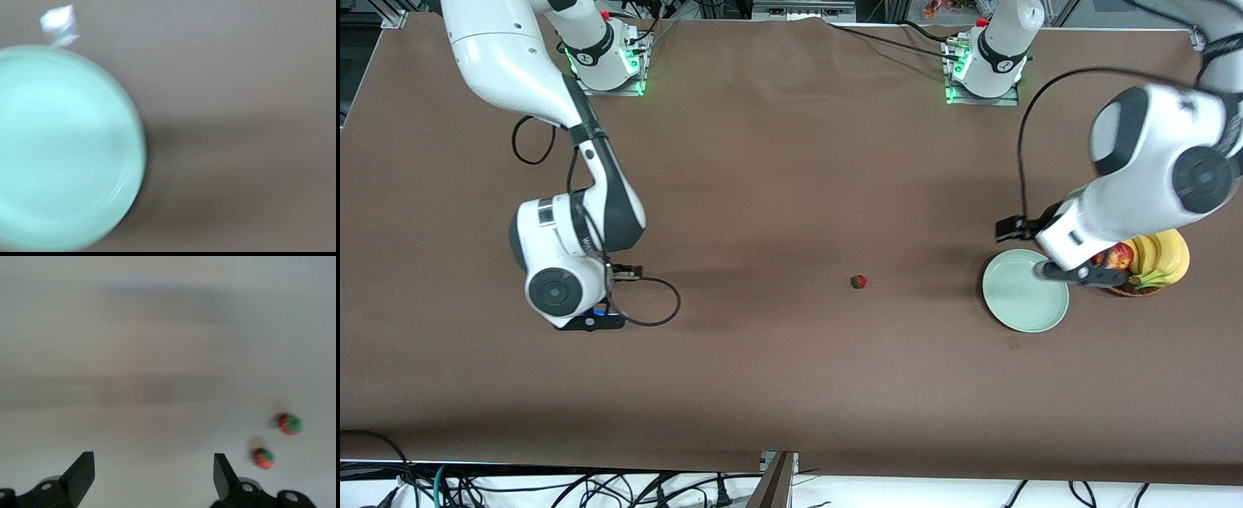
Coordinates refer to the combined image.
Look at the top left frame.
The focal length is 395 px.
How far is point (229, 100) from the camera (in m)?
0.393
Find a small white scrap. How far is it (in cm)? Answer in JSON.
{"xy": [58, 25], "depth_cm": 36.5}
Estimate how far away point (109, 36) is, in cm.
37.0
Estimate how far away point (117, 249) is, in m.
0.426
